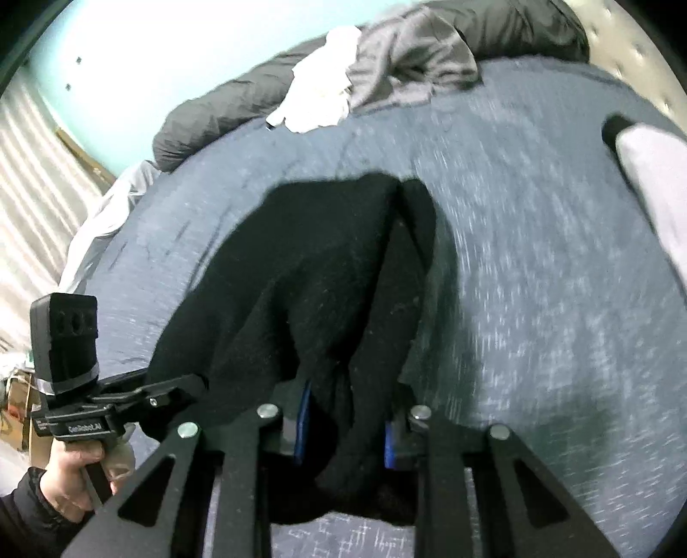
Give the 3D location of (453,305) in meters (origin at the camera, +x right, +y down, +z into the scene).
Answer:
(0.083, 0.007, 0.189)

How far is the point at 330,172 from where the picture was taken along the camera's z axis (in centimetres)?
36.0

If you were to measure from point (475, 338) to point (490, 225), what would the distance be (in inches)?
4.30

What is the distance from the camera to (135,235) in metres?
0.704

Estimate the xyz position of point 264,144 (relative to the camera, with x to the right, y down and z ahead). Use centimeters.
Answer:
(-20.2, -38.4, 57.4)

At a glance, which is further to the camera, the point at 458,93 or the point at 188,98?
the point at 188,98

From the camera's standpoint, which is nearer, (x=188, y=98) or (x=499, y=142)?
(x=499, y=142)

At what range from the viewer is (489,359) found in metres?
0.157

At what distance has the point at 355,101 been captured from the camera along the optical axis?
451 mm

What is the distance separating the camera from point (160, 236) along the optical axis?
543 mm

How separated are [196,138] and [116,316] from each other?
762 millimetres

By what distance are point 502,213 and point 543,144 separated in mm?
163

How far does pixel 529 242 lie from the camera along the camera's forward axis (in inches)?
7.20

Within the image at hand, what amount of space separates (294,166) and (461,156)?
281 millimetres

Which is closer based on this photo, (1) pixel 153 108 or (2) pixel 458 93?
(2) pixel 458 93

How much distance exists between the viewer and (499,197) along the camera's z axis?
22.0 centimetres

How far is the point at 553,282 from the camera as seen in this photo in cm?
15.7
